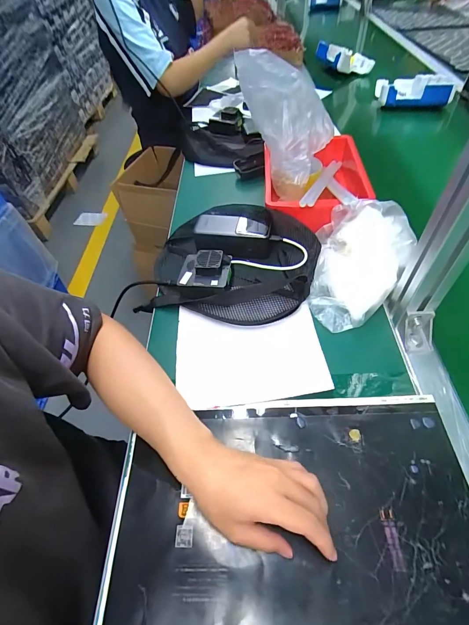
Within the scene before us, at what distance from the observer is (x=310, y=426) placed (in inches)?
14.66

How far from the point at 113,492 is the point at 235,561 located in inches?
10.05

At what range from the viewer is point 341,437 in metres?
0.361

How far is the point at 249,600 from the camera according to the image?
0.286m

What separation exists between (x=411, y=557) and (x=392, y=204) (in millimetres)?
417

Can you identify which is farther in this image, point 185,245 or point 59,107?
point 59,107

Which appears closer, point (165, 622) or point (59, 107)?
point (165, 622)

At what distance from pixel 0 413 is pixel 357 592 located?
33.5 centimetres

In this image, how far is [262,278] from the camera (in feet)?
1.646

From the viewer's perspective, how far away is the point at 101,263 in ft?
5.837

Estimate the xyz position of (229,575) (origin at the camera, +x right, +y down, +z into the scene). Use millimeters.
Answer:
(-5, 245, 298)

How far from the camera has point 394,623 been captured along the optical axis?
0.269 meters

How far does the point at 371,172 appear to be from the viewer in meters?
1.117

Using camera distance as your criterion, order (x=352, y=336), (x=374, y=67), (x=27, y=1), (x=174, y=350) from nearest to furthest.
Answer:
(x=352, y=336) → (x=174, y=350) → (x=374, y=67) → (x=27, y=1)

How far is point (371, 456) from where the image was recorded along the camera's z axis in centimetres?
34.8

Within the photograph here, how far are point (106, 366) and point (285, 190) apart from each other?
18.02 inches

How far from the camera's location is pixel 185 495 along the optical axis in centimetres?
34.1

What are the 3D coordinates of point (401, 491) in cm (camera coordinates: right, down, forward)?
(17.0, 18.3, 32.6)

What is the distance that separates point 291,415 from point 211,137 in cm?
76.1

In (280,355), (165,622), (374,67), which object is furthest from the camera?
(374,67)

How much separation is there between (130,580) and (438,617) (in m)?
0.271

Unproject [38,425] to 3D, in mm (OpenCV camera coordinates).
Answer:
(-173, 99, 281)

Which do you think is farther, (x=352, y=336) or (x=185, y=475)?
(x=352, y=336)
